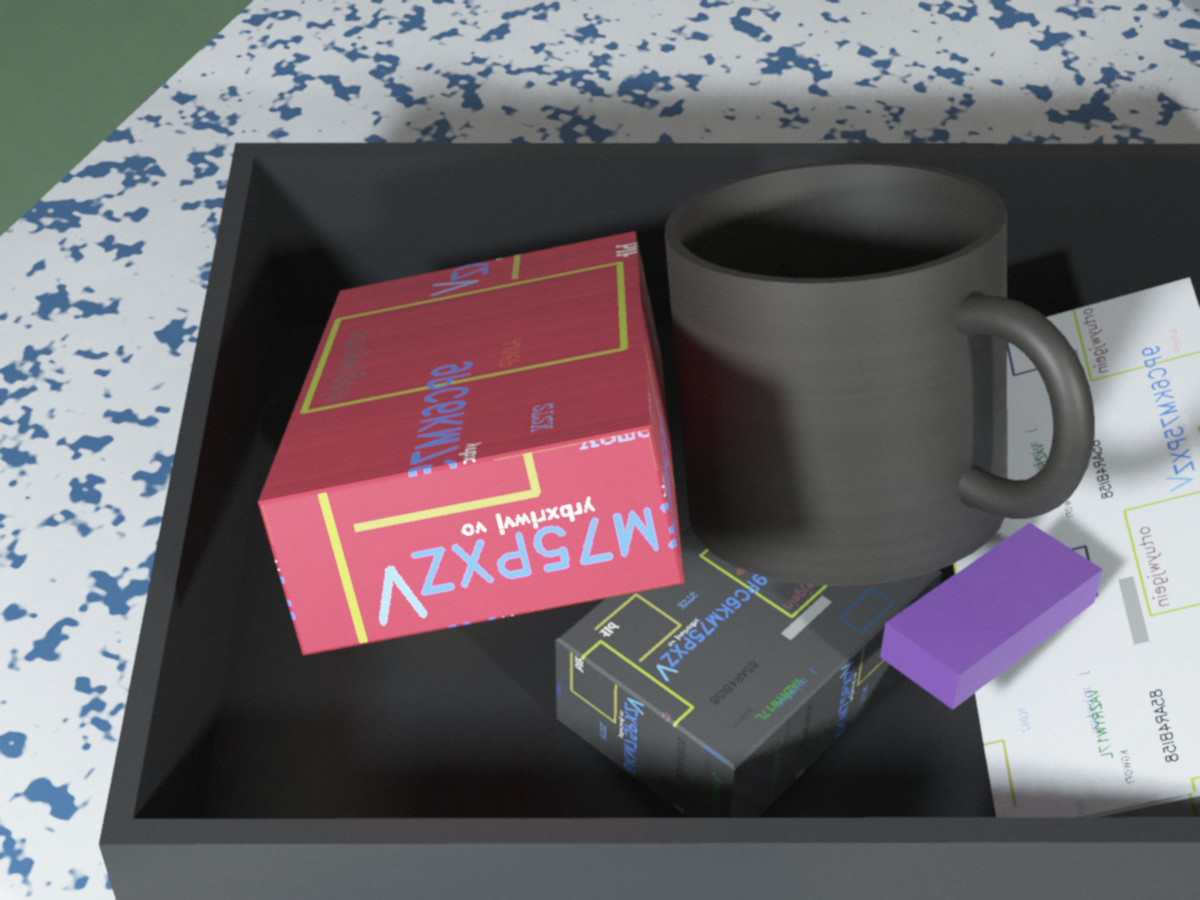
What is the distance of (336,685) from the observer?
0.58 meters

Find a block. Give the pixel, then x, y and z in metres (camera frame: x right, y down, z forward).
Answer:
[990, 614], at (0.100, 0.042, 0.520)

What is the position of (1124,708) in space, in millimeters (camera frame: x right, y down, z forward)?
(134, 66, 517)

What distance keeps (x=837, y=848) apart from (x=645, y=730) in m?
0.09

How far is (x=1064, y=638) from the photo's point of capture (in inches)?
21.18

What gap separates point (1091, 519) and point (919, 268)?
11.1cm

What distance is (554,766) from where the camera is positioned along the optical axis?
1.842 ft

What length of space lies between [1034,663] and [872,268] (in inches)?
4.76

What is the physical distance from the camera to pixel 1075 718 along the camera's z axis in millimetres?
520

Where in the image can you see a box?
(726, 678)

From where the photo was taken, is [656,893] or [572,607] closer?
[656,893]

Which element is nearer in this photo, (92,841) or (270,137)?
(92,841)

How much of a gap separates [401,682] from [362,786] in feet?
0.12

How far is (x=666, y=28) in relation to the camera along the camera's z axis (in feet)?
2.68

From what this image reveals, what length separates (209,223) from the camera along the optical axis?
2.391 feet

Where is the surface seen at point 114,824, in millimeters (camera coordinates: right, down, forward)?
(-111, 86, 463)

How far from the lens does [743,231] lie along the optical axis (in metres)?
0.56

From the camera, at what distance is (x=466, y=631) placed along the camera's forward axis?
1.951ft
